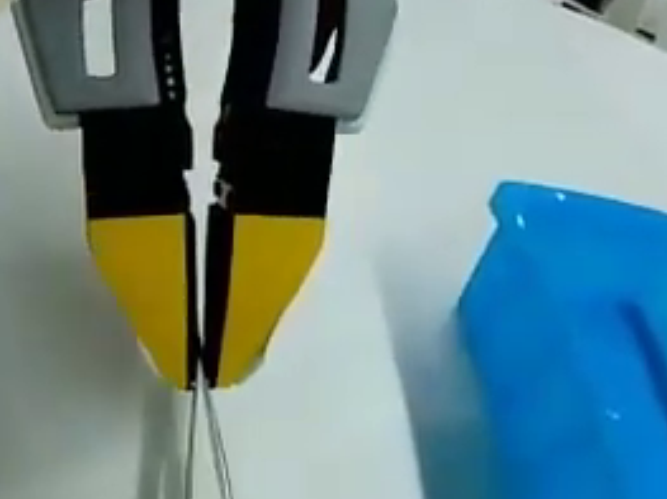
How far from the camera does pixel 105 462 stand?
123 millimetres

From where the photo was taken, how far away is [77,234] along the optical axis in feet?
0.583

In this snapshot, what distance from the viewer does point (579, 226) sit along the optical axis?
18.1 cm

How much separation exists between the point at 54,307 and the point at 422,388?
4.76 inches

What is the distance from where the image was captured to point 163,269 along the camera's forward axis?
0.350ft

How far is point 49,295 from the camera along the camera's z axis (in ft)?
0.510

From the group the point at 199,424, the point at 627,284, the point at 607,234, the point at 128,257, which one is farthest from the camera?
the point at 627,284

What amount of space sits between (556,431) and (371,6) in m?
0.111

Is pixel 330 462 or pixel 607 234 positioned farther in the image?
pixel 607 234

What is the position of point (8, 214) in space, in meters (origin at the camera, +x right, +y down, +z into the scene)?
(-0.122, -0.016, 0.177)

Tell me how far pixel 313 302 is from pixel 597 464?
0.347 ft

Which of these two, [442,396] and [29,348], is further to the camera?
[442,396]

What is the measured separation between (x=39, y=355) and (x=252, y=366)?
6.9cm

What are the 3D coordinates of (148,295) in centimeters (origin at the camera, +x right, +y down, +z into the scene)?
(-3.9, 0.9, 10.8)

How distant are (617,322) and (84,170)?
215 millimetres

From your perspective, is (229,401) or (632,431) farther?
(632,431)

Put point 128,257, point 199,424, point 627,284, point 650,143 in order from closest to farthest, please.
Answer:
point 128,257 < point 199,424 < point 627,284 < point 650,143

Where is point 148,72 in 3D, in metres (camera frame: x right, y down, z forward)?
(-0.034, -0.035, 0.096)

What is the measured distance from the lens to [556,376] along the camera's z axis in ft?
0.427

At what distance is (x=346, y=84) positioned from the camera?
0.109 metres

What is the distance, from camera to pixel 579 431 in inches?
4.63

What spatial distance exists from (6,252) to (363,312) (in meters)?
0.128

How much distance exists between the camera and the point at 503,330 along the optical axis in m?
0.157
